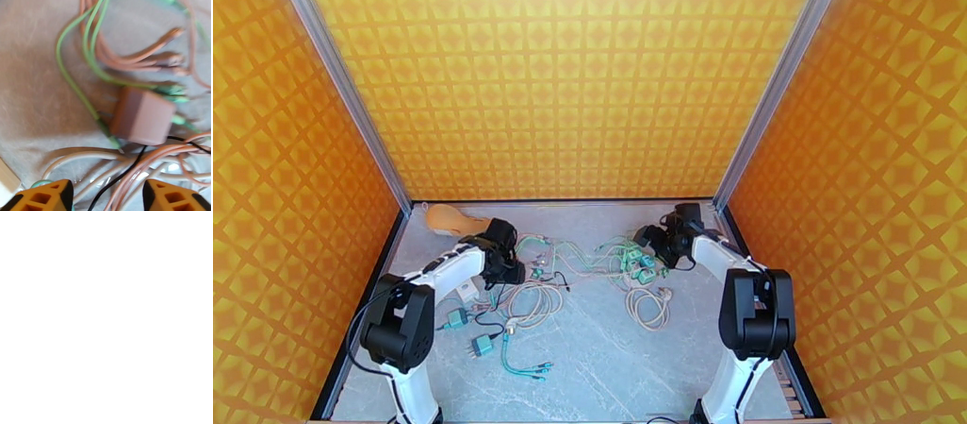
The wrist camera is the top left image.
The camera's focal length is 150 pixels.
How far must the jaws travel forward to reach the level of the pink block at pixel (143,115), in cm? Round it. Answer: That'd be 4 cm.
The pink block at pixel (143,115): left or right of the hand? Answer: right
